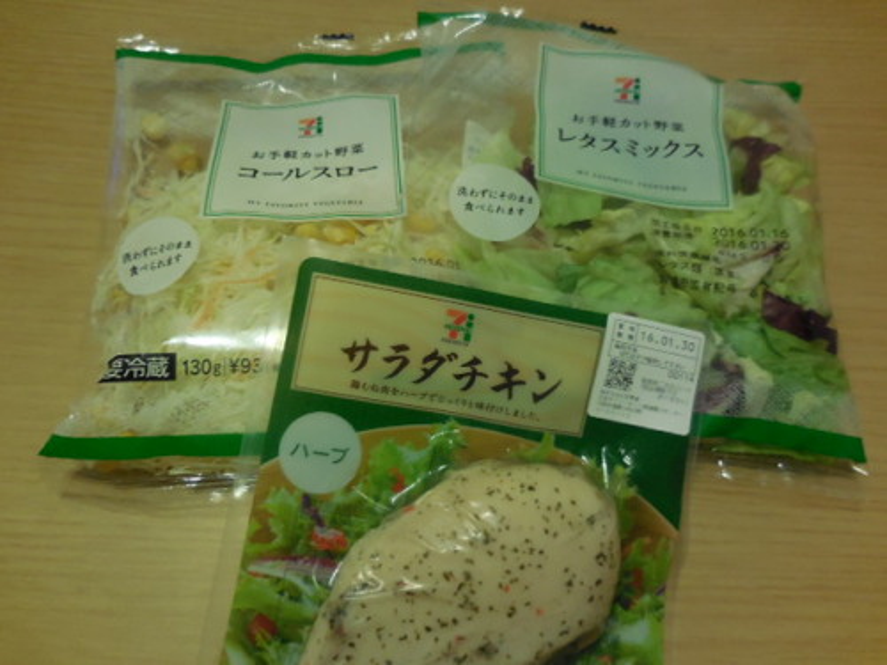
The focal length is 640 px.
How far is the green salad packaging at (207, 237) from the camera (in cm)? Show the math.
Endpoints: (280, 56), (201, 478)
Actual size ≈ 17.2 cm
Size in the image = √((280 − 201)² + (478 − 56)²) = 429 px
Distance = focal length × actual size ÷ size in the image = 640 × 17.2 ÷ 429 = 25.7 cm
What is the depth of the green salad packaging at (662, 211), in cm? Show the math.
Endpoints: (404, 234), (822, 234)
Actual size ≈ 16.4 cm
Size in the image = 822 − 404 = 418 px
Distance = focal length × actual size ÷ size in the image = 640 × 16.4 ÷ 418 = 25.1 cm
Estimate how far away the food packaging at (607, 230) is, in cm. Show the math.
Endpoints: (405, 238), (823, 238)
Actual size ≈ 16.4 cm
Size in the image = 823 − 405 = 418 px
Distance = focal length × actual size ÷ size in the image = 640 × 16.4 ÷ 418 = 25.1 cm
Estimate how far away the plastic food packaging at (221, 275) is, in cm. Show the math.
Endpoints: (278, 56), (196, 480)
Actual size ≈ 17.3 cm
Size in the image = √((278 − 196)² + (480 − 56)²) = 432 px
Distance = focal length × actual size ÷ size in the image = 640 × 17.3 ÷ 432 = 25.6 cm
